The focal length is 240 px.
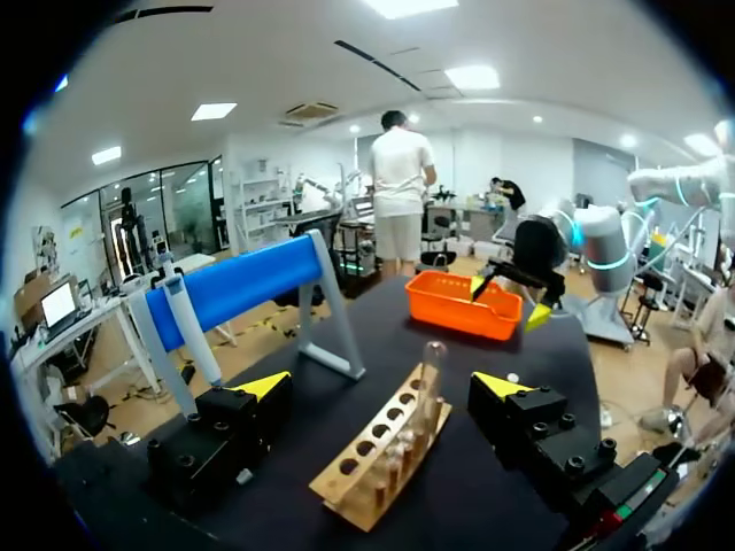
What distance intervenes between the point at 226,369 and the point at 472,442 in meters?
1.764

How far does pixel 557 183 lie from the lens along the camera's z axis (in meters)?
3.525

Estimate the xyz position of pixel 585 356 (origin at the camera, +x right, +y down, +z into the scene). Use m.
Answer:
(0.505, 0.169, 0.424)

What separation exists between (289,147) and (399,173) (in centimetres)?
410.7

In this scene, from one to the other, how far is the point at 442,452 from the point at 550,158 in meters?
5.288

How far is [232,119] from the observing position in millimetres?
2759

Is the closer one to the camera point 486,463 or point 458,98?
point 486,463

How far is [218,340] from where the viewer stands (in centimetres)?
178.2

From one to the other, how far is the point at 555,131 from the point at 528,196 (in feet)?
5.153

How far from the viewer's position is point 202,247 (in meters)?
4.451

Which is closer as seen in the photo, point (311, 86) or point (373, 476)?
point (373, 476)

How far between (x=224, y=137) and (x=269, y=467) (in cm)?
530.4

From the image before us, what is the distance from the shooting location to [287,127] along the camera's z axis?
12.669ft

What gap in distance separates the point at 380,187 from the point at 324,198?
134.5cm

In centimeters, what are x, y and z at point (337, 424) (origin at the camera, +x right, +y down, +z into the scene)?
(-6.8, 21.9, 34.4)

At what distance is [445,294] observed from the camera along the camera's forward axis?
702 millimetres

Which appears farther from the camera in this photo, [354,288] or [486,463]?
[354,288]

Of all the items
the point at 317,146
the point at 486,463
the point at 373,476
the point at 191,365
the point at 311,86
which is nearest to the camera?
the point at 373,476

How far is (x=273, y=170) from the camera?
166.12 inches

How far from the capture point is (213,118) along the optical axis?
244.4 cm

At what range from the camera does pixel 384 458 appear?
0.219 m

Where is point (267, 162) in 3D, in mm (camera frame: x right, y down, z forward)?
(-2246, -2500, 4031)

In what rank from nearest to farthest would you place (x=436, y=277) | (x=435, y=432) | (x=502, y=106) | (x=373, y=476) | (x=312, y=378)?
(x=373, y=476) → (x=435, y=432) → (x=312, y=378) → (x=436, y=277) → (x=502, y=106)
